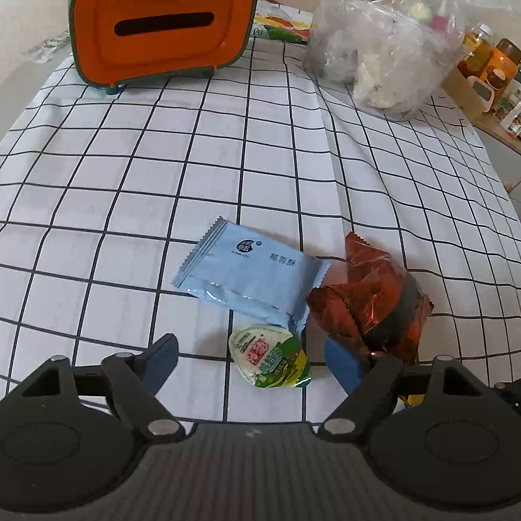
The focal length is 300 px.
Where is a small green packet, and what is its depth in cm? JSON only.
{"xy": [269, 357], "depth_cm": 16.2}
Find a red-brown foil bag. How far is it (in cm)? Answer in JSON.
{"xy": [380, 310], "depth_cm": 14.0}
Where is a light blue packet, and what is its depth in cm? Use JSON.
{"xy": [238, 268], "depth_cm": 18.5}
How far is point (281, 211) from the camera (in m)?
0.23
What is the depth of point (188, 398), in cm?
15.8
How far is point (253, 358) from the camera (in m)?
0.16
